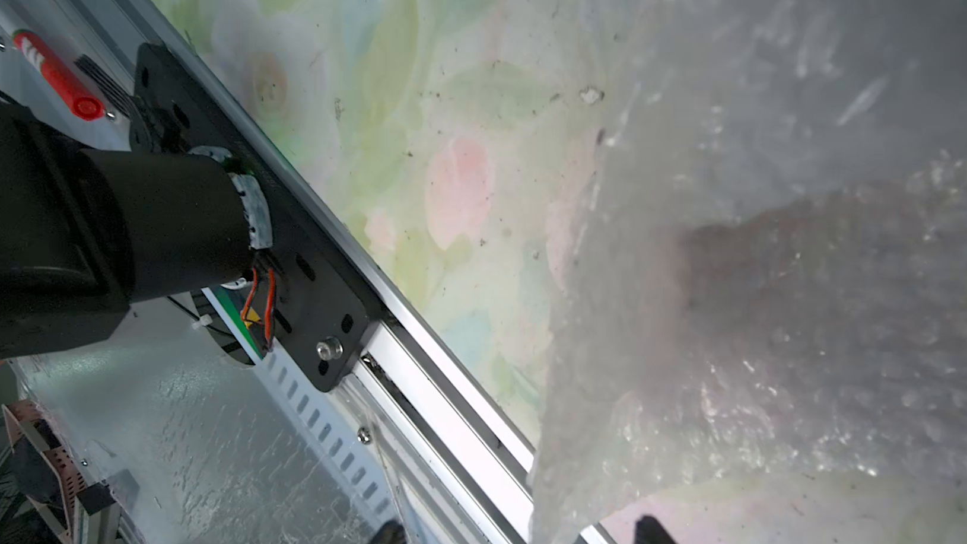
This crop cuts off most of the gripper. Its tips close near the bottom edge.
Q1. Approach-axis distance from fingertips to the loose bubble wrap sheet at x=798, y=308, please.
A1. 1.8in

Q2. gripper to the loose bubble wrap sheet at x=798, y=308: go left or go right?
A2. right

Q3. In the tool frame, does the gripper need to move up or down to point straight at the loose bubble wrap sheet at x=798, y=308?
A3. up

